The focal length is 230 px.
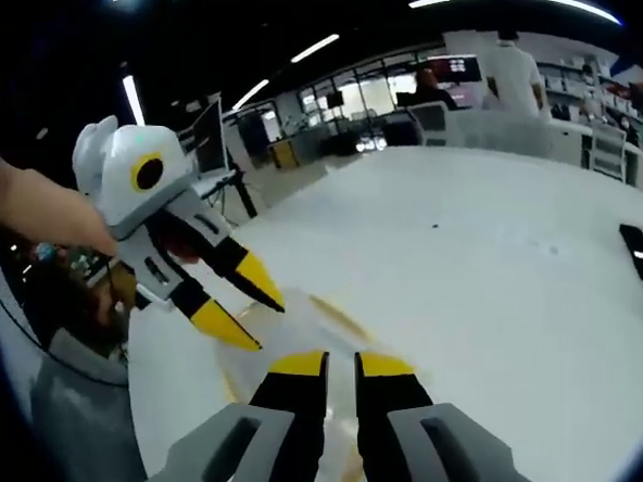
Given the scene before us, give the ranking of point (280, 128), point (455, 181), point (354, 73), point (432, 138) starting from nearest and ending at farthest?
point (455, 181), point (432, 138), point (354, 73), point (280, 128)

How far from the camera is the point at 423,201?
0.446 metres

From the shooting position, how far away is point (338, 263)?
0.356 m

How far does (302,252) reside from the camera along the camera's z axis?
416mm

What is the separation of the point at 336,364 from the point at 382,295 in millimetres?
104

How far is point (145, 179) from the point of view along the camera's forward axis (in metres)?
0.114

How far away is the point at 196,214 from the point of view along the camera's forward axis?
163mm

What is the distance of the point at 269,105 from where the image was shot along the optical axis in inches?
195.27

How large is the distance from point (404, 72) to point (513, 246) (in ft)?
18.102

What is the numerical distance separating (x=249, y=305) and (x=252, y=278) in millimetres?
198

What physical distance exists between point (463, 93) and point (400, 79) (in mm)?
2604

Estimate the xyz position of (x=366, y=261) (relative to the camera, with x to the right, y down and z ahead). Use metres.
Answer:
(0.067, 0.030, 0.339)

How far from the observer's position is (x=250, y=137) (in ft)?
16.431

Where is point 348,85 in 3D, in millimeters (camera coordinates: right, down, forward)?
(551, -3667, 4486)

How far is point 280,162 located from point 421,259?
511.3cm

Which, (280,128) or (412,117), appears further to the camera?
(280,128)

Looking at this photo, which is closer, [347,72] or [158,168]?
[158,168]

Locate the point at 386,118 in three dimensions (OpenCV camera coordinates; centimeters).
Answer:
(127.0, -251.2, 410.0)

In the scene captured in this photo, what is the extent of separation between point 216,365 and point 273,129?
5.714 meters

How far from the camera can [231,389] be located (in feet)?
0.695

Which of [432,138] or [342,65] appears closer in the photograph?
[432,138]

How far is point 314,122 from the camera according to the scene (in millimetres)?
5055

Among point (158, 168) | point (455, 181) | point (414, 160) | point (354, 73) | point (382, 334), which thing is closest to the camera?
point (158, 168)
